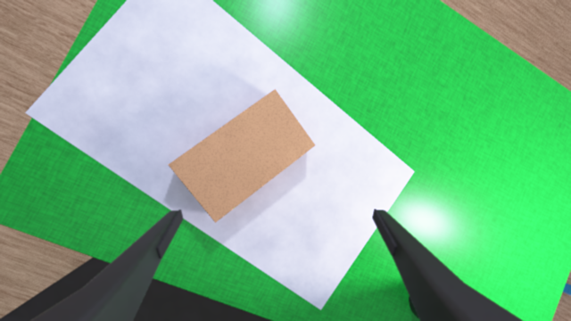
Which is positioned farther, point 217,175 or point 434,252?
point 434,252

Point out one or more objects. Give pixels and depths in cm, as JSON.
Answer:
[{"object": "box", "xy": [243, 155], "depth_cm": 33.2}]

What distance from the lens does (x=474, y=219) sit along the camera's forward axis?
45.9 cm

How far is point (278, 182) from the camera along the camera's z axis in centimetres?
39.0

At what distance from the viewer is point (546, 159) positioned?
0.489 m

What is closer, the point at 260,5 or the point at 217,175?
the point at 217,175

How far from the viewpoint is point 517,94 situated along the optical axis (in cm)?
47.4

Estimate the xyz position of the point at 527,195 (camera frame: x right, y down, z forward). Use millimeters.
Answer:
(497, 72, 482)

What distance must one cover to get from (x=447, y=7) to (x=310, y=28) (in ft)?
0.901

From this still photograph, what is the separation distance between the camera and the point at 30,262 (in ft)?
2.988

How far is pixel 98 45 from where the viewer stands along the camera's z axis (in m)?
0.340

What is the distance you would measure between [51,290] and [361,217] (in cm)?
77.5

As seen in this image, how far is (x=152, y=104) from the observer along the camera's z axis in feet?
1.161

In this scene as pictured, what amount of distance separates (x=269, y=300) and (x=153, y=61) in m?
0.420

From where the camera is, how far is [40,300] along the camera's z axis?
1.803 ft

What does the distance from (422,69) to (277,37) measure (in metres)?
0.273

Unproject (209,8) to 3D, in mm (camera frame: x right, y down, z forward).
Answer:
(-119, -238, 367)

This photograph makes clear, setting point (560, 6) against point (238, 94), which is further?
point (560, 6)
